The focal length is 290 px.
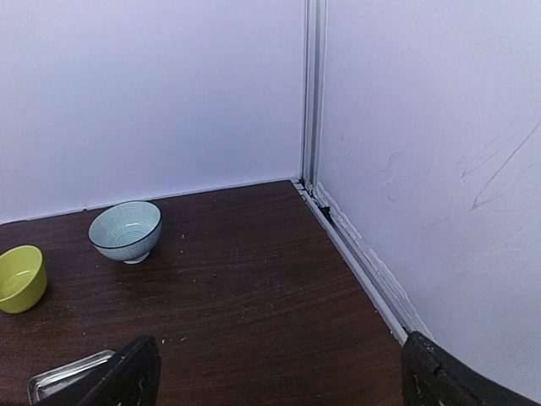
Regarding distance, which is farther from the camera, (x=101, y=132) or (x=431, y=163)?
(x=101, y=132)

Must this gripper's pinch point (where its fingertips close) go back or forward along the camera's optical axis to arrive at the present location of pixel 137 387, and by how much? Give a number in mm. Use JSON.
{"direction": "back", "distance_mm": 17}

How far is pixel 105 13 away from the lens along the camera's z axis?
356 mm

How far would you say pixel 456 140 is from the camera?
0.803 ft

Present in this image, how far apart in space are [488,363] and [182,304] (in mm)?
359

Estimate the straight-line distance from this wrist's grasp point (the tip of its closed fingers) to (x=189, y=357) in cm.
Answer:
22.1

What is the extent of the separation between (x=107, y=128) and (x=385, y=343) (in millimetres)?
552

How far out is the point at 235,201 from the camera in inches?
20.40

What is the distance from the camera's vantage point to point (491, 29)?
0.167 meters

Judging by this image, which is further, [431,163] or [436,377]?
[431,163]

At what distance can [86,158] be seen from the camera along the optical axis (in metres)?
0.470

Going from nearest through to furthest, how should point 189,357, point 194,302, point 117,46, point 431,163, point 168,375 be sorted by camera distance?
point 168,375 < point 189,357 < point 431,163 < point 194,302 < point 117,46

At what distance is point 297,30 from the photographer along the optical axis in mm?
467

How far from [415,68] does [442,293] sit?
0.867ft

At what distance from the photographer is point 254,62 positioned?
47.8cm

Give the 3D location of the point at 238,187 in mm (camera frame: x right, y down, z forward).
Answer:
(-71, -27, 563)

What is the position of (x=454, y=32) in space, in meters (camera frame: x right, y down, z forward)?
(0.175, -0.165, 0.208)

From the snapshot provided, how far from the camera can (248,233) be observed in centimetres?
44.1

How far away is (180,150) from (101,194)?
0.195m

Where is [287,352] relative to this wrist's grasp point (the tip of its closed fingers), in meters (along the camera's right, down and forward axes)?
(0.012, 0.102, 0.178)

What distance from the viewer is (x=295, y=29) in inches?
18.28

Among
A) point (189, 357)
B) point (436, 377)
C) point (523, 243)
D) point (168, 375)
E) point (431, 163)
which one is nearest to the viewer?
point (436, 377)

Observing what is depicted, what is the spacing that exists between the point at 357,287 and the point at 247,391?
0.188 meters

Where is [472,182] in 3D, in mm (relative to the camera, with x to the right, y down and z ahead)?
(193, -18, 233)

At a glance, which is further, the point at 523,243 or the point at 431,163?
the point at 431,163

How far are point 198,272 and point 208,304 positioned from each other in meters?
0.058

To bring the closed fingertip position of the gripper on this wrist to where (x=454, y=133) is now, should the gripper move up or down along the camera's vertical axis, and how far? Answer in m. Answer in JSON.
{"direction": "up", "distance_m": 0.123}
